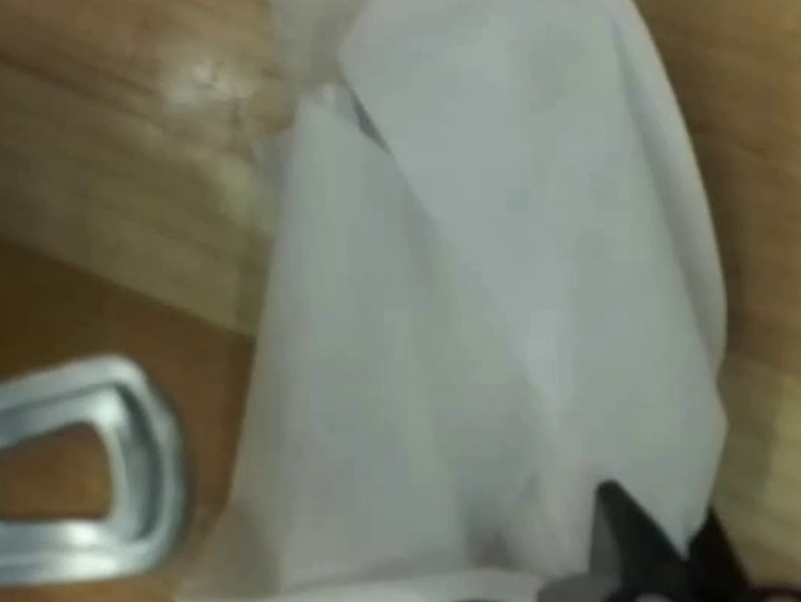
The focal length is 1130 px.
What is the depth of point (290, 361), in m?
0.177
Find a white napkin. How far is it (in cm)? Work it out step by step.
Position in the image: (488, 358)
Opposite edges: (269, 285), (723, 338)
Apparent span = √((723 - 269)² + (338 - 285)²) = 457 px
Physical span ≈ 7.0 cm
Depth = focal length × physical span / apparent span = 1130 × 7.0 / 457 = 17.3 cm
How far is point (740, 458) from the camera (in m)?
0.173
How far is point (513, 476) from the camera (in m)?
0.175
